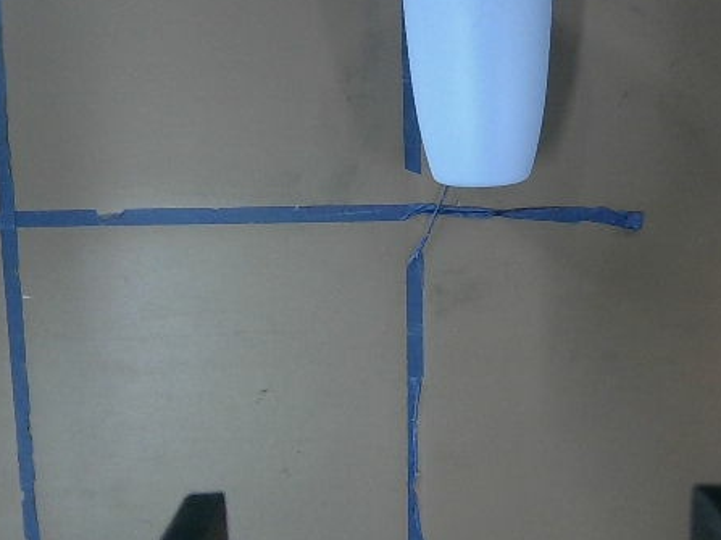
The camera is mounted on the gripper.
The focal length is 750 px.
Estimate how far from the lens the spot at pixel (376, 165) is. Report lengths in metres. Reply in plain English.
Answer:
0.438 metres or so.
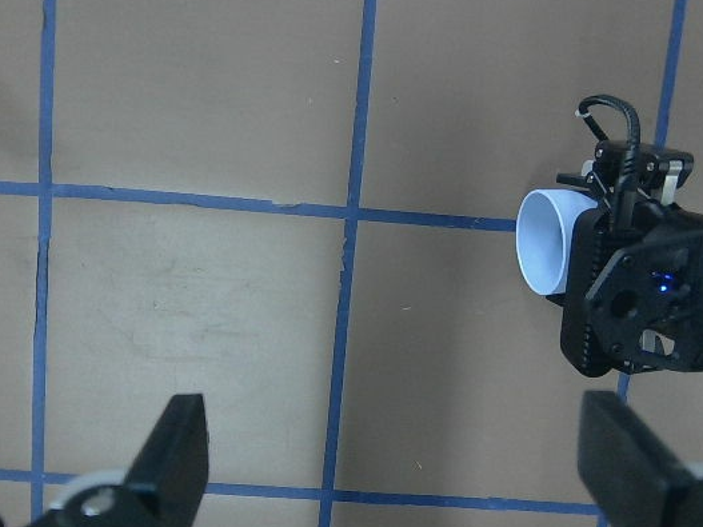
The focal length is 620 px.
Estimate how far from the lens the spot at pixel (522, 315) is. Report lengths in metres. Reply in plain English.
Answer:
0.509 metres or so.
